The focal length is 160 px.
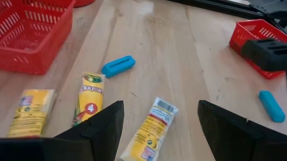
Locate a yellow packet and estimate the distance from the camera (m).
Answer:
(152,129), 0.190 m

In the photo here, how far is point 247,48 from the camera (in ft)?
0.640

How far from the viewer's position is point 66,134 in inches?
2.44

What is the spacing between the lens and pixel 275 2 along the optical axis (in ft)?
9.995

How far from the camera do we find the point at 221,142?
0.261ft

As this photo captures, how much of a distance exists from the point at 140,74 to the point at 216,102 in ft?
0.448

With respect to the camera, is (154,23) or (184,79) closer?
(184,79)

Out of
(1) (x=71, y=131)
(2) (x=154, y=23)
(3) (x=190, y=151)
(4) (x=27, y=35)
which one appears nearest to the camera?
(1) (x=71, y=131)

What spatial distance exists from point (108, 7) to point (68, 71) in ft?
0.748

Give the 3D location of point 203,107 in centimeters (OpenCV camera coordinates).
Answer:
(3.8, 1.7, 9.8)

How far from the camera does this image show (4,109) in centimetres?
19.2

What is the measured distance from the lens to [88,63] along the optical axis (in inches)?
10.43

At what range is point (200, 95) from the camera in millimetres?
267

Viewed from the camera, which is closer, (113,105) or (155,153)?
(113,105)

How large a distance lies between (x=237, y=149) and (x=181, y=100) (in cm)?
18.6

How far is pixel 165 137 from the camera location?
0.209 m

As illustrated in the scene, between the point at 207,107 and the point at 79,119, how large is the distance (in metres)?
0.146

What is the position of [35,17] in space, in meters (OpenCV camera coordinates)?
(-0.204, -0.120, 0.297)
